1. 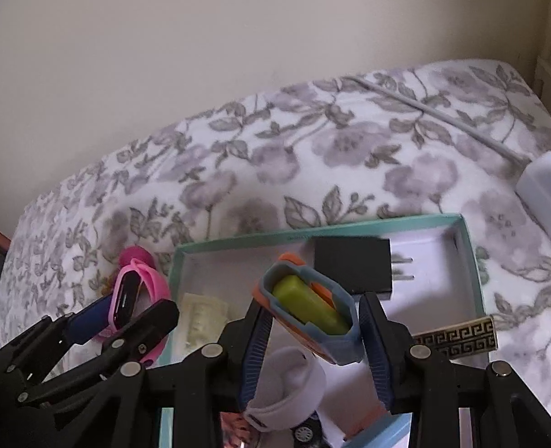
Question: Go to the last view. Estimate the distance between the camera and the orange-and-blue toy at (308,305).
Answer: Looks like 100 millimetres.

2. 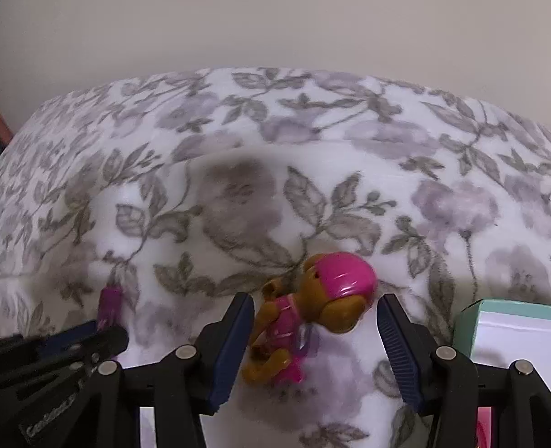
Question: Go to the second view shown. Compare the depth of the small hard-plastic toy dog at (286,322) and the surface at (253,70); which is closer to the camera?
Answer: The small hard-plastic toy dog at (286,322) is closer to the camera.

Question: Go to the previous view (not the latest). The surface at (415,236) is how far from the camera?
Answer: That's 185 millimetres.

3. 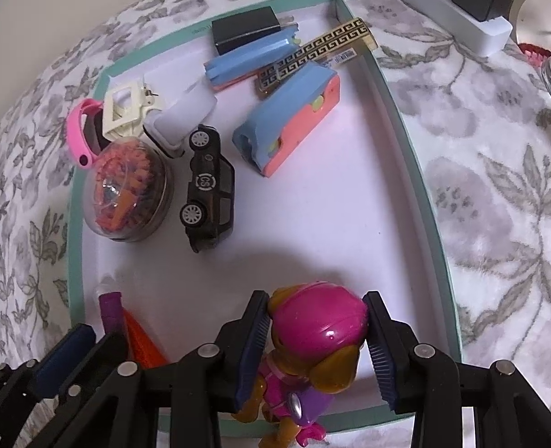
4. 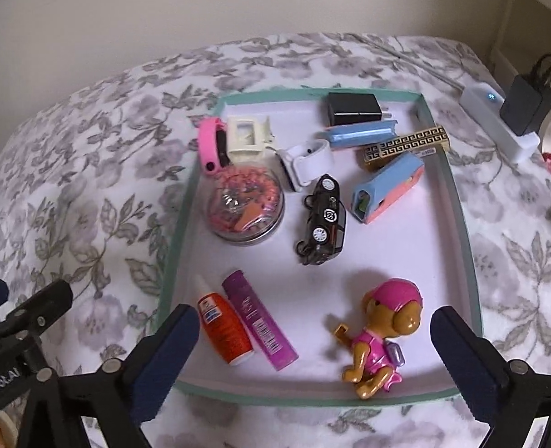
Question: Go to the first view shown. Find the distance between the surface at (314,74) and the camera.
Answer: 344 millimetres.

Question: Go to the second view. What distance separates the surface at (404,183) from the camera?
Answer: Around 184 millimetres.

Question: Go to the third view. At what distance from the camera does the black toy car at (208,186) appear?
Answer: It's 143 millimetres away.

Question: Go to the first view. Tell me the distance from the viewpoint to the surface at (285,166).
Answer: About 275 millimetres from the camera.

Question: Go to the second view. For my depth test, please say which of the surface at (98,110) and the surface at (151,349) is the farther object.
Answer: the surface at (98,110)

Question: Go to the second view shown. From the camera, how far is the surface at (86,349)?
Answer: Depth: 119 millimetres.

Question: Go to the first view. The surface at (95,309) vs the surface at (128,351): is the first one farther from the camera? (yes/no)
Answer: yes

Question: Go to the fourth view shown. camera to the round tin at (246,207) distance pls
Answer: Estimated at 219 millimetres.

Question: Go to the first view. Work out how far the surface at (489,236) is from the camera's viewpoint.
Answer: About 169 millimetres from the camera.

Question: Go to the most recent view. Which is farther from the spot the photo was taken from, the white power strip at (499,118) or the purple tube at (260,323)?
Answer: The white power strip, by depth.

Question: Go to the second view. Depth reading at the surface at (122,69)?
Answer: 385 millimetres from the camera.

